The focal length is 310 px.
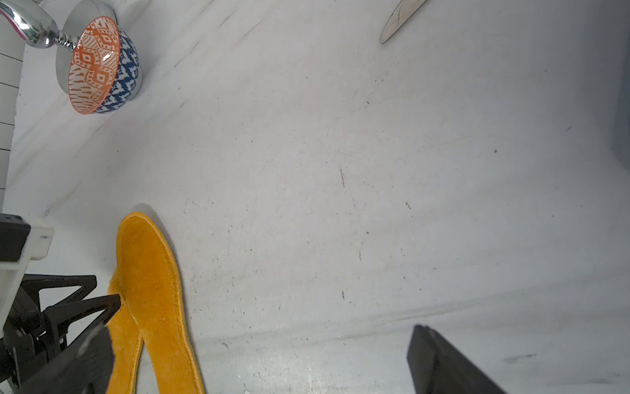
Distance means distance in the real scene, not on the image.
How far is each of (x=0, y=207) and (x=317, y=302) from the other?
76.9 cm

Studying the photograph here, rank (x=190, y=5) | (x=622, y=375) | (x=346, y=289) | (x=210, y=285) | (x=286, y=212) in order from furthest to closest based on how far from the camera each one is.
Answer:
(x=190, y=5) > (x=210, y=285) > (x=286, y=212) > (x=346, y=289) > (x=622, y=375)

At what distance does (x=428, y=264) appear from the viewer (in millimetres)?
234

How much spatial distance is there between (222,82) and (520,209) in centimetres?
27.5

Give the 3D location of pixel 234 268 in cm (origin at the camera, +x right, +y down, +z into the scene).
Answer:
(-8.1, 6.5, 29.9)

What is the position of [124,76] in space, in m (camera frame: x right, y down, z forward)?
(-0.225, -0.132, 0.323)

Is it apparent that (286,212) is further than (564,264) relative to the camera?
Yes

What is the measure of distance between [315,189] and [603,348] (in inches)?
7.26

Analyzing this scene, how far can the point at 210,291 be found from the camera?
310mm

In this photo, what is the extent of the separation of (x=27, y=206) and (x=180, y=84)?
1.392ft

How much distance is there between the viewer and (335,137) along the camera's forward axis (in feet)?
0.867

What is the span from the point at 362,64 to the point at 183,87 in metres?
0.213

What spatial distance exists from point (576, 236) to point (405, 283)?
3.83 inches

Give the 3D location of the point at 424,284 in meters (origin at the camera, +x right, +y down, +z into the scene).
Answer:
(0.071, 0.055, 0.235)

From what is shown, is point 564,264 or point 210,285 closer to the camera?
point 564,264

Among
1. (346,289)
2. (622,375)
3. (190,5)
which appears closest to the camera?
(622,375)

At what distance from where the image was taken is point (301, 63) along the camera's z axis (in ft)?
0.917

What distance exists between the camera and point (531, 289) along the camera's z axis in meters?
0.213

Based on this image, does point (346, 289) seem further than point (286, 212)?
No

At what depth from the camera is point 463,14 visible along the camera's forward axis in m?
0.231

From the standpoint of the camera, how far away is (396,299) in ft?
0.792

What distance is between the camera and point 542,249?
0.211 m

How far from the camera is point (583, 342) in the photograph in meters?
0.204
